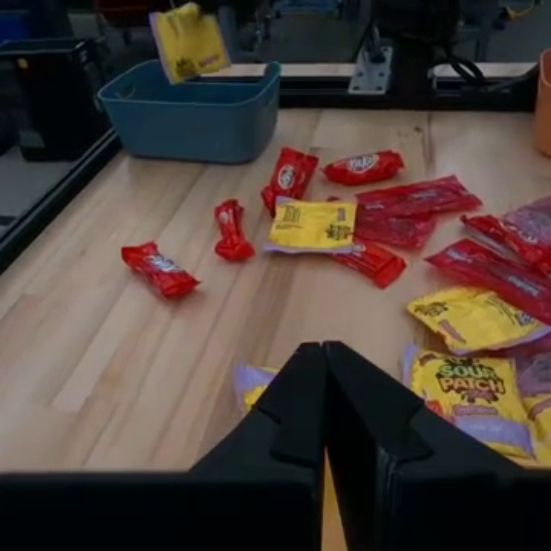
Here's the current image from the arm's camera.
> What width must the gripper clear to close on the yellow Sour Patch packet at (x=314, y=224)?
7.3 centimeters.
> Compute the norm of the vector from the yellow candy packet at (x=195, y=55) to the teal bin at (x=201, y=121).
8.6 centimeters.
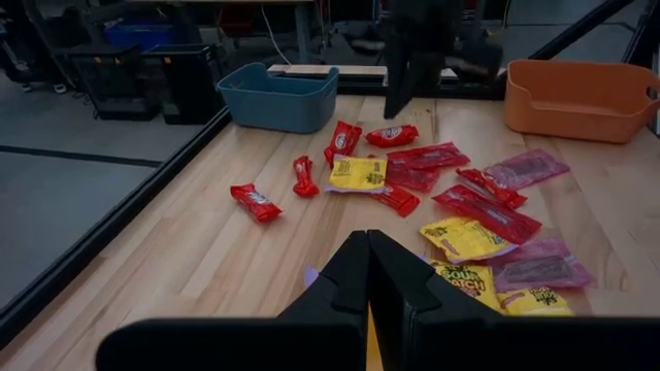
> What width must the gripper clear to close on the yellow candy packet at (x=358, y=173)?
7.4 centimeters.
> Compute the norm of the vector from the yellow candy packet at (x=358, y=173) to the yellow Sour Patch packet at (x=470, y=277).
21.0 centimeters.
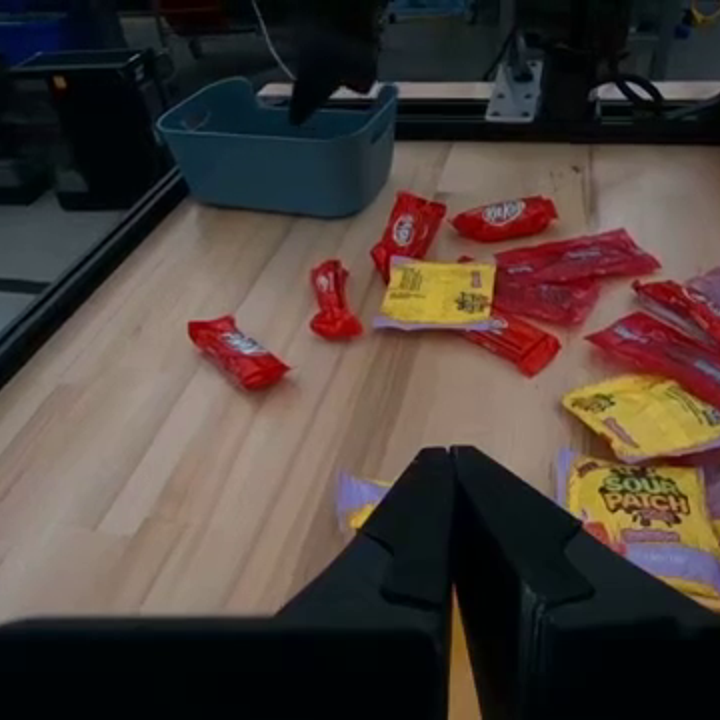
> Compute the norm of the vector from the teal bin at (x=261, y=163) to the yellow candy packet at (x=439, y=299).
21.5 centimeters.
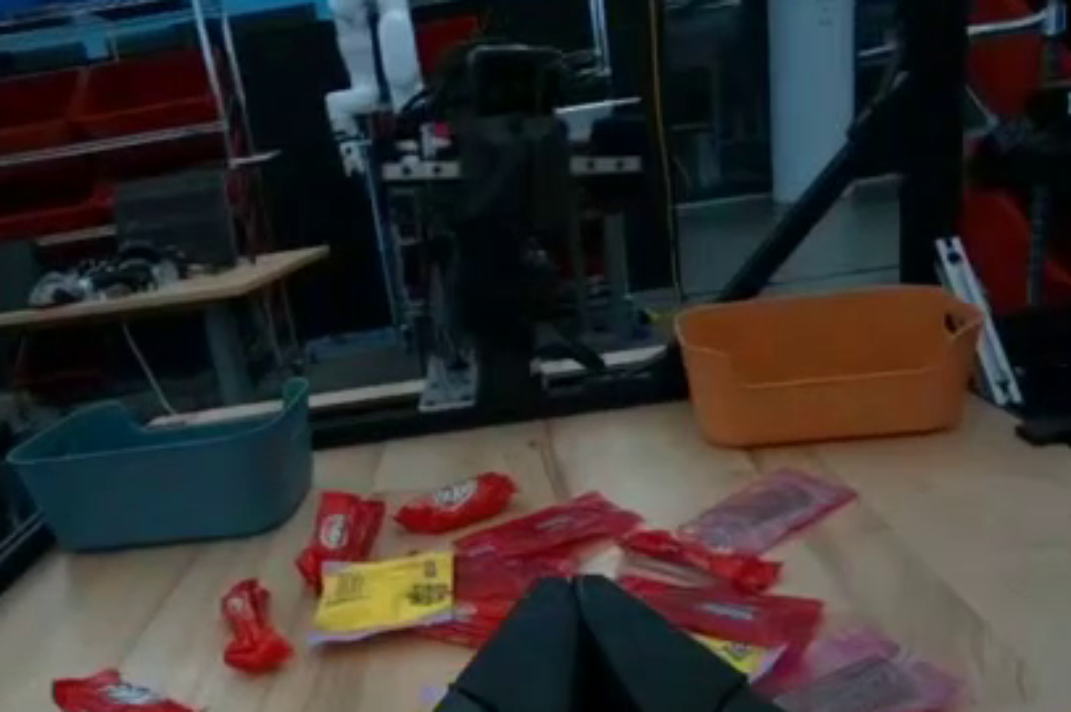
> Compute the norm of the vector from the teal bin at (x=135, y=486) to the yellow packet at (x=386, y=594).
22.0 centimeters.
